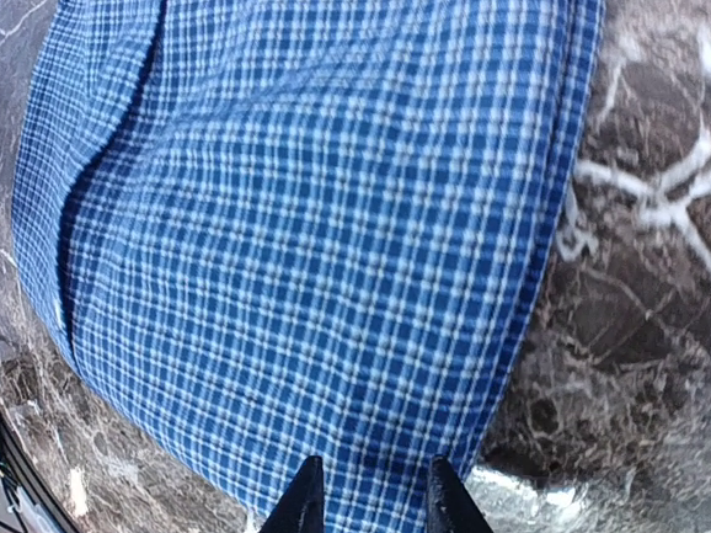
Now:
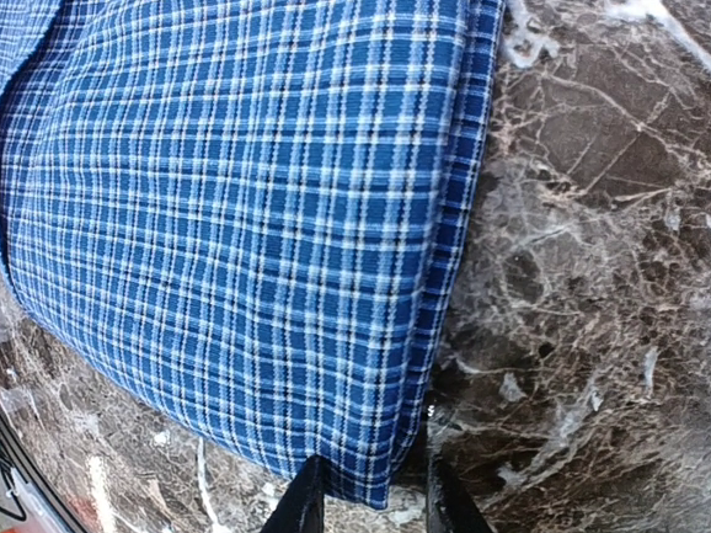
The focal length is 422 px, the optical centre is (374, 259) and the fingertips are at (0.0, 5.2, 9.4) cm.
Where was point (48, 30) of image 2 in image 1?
[119, 122]
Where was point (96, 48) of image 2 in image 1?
[179, 165]
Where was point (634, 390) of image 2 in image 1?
[615, 496]
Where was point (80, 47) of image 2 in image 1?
[160, 157]
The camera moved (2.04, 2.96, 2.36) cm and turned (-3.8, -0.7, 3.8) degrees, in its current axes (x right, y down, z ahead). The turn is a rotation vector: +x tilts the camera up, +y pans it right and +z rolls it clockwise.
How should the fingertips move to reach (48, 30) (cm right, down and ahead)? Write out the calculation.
Match in image 1: (119, 122)
Lens distortion: too large to triangulate
Depth by eye: about 10.2 cm
Right of the camera: about -11.5 cm
Down from the camera: about -8.1 cm
From the fingertips = (right, down, depth) - fingertips = (-11.5, -8.1, 10.2) - (0.0, 5.2, 9.4) = (-11.5, -13.3, 0.8) cm
Between the fingers? no
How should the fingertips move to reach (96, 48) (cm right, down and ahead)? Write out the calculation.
Match in image 1: (179, 165)
Lens distortion: too large to triangulate
Depth by eye: about 10.1 cm
Right of the camera: about -8.7 cm
Down from the camera: about -6.6 cm
From the fingertips = (right, down, depth) - fingertips = (-8.7, -6.6, 10.1) - (0.0, 5.2, 9.4) = (-8.7, -11.8, 0.7) cm
Between the fingers? no
